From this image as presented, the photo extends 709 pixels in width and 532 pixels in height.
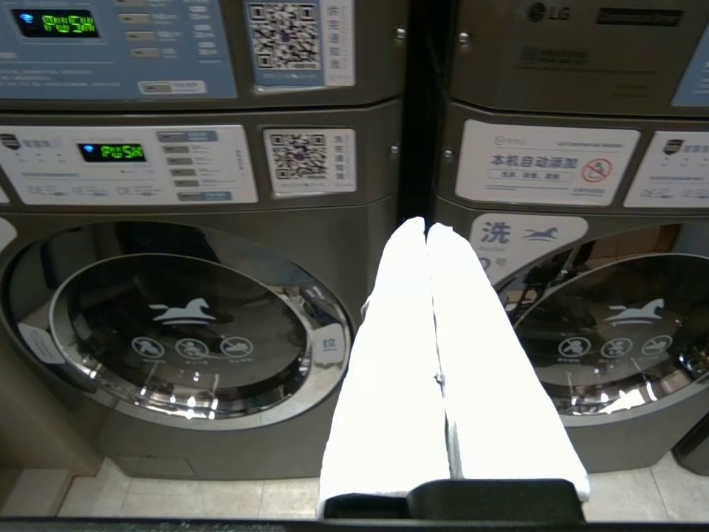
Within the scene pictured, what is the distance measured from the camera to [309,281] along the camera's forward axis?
71.8cm

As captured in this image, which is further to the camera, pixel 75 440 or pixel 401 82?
pixel 75 440

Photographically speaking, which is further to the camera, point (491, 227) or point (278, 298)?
point (278, 298)

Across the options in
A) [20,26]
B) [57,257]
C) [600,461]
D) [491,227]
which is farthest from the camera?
[600,461]

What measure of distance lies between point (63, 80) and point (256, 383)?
1.952 feet

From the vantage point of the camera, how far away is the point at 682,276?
27.70 inches

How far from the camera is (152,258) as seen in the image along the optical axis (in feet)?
2.291

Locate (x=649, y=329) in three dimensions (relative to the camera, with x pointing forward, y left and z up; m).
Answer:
(0.786, -0.498, -0.106)

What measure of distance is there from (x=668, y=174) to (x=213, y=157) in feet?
1.738

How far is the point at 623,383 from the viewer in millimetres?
895

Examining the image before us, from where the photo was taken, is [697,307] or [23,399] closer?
[697,307]

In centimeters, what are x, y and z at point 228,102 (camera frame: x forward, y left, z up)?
(51.2, 12.9, 16.9)

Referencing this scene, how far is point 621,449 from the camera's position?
1092 millimetres

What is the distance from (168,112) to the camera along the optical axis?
523mm

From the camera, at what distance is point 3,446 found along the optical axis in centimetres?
113.8

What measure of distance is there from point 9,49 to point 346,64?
316 millimetres

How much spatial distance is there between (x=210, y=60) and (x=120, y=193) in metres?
0.209

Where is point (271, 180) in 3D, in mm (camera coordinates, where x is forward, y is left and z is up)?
(587, 97, 102)

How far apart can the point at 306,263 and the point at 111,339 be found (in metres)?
0.395

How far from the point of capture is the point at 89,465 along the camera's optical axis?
1215mm

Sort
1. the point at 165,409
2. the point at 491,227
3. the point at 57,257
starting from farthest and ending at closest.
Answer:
the point at 165,409 → the point at 57,257 → the point at 491,227

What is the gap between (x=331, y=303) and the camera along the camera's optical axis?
29.70 inches

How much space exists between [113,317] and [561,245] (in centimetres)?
69.1
